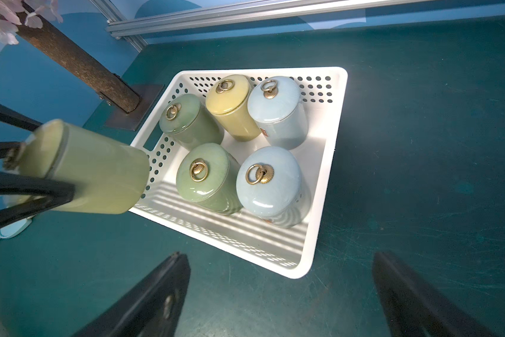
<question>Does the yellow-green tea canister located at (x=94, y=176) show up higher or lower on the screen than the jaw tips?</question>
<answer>Higher</answer>
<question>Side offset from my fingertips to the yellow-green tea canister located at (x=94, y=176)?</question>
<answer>Left 17.8 centimetres</answer>
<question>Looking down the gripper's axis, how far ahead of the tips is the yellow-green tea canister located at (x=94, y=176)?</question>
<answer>9.9 centimetres</answer>
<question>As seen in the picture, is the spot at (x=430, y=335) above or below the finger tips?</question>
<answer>Below</answer>
